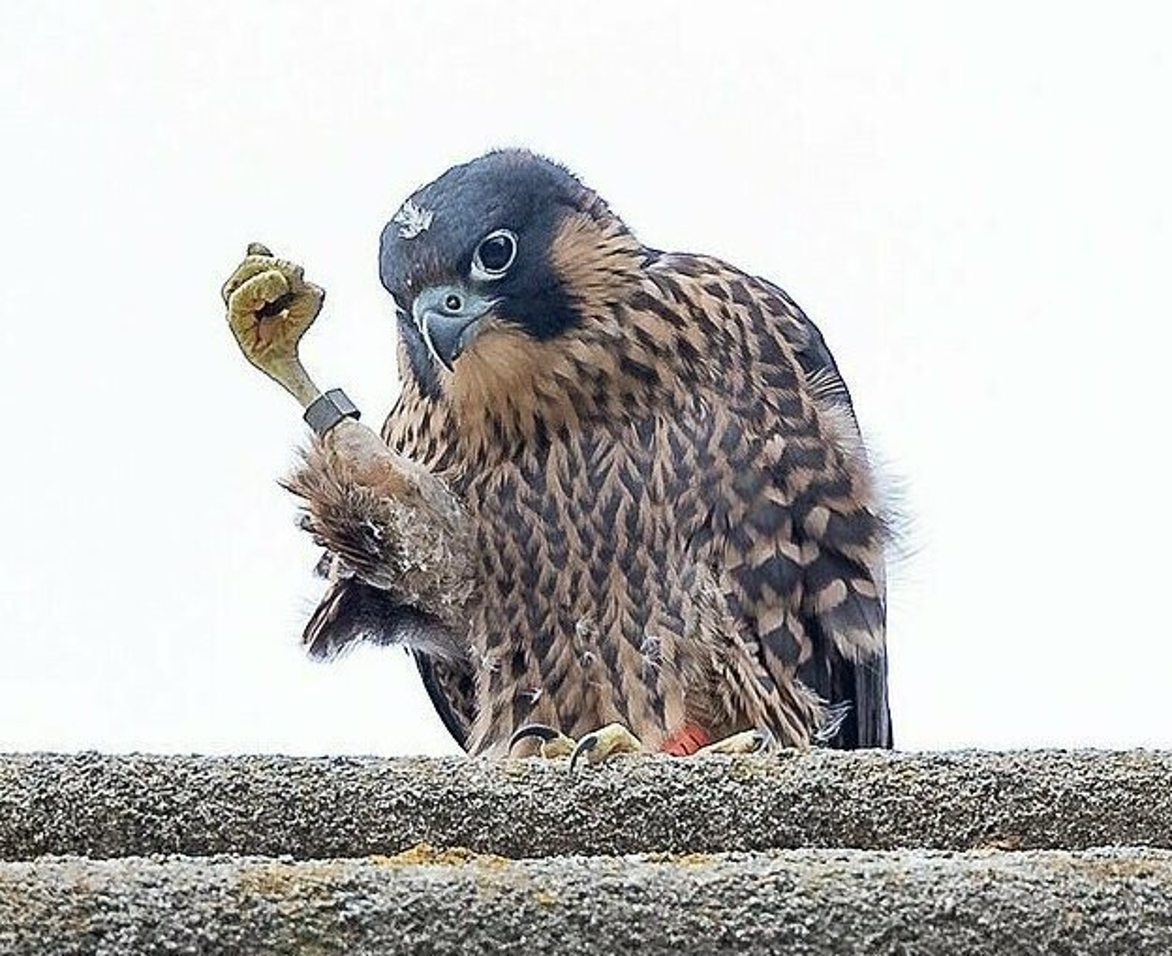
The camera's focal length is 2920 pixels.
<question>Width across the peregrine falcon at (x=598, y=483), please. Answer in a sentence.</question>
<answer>Edge to edge, the peregrine falcon at (x=598, y=483) spans 15.8 cm.</answer>
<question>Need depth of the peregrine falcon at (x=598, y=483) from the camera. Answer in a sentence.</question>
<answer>Looking through the camera, the peregrine falcon at (x=598, y=483) is about 88.7 cm away.</answer>
